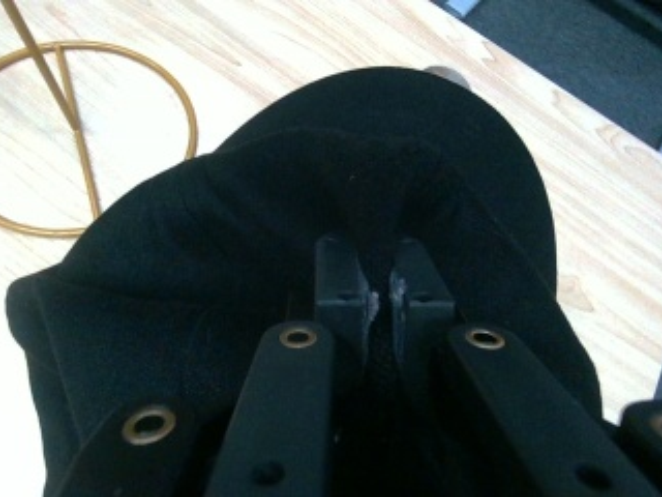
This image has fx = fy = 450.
### For pixel (209,137) and pixel (394,297), how much farther from the camera is the first? Measure in mm. Roughly is fine. Digits only.
237

### If I drew a straight line from pixel (594,257) to pixel (108,36), how long would it be? Measure in mm. Roughly is fine. Digits only.
417

### Guess how far pixel (528,139) is from the lens. Measure in mm. Roughly is fine. Digits only.
390

### Estimate the distance that separates pixel (528,139) and pixel (416,398). Measure in mm. Roughly is fine. Digits only.
366

### Who's closer to the camera, pixel (416,398) or pixel (594,257)?
pixel (416,398)

